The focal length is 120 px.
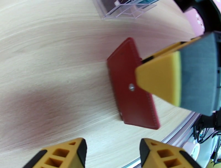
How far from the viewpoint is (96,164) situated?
156 mm

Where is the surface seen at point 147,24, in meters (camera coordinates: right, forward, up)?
(0.092, 0.258, 0.160)

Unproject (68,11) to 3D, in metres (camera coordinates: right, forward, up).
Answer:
(-0.079, 0.170, 0.140)

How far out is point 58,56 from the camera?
155mm

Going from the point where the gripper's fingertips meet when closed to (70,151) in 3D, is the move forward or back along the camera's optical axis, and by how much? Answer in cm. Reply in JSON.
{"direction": "back", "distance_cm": 2.4}

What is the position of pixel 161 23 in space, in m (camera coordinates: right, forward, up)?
(0.154, 0.293, 0.194)

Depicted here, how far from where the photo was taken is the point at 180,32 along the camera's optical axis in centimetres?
35.4

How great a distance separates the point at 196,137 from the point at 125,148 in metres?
0.32

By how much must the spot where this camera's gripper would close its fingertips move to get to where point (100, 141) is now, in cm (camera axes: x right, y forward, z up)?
(-1.9, 7.6, -3.7)

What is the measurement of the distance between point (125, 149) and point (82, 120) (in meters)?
0.09

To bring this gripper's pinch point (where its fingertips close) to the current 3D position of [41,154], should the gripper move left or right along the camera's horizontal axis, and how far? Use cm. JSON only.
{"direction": "left", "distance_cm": 4.8}

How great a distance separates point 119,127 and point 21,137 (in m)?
0.16

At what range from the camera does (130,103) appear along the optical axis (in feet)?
0.49

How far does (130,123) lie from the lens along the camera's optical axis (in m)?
0.16

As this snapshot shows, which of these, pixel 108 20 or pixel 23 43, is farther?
pixel 108 20

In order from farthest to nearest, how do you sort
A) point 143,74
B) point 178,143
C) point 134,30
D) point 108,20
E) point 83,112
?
point 178,143 > point 134,30 > point 108,20 > point 83,112 > point 143,74

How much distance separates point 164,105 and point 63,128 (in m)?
0.21

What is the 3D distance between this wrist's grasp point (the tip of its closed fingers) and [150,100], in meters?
0.06

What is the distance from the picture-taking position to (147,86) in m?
0.08

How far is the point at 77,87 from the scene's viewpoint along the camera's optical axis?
0.535 feet

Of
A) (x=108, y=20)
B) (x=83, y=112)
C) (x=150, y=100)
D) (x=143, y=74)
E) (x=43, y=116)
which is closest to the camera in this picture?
(x=143, y=74)

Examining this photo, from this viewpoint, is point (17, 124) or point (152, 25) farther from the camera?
point (152, 25)

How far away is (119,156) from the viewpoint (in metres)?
0.17

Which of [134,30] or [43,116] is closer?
[43,116]

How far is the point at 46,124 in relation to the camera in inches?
5.32

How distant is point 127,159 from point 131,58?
0.17 m

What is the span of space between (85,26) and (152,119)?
17.8 centimetres
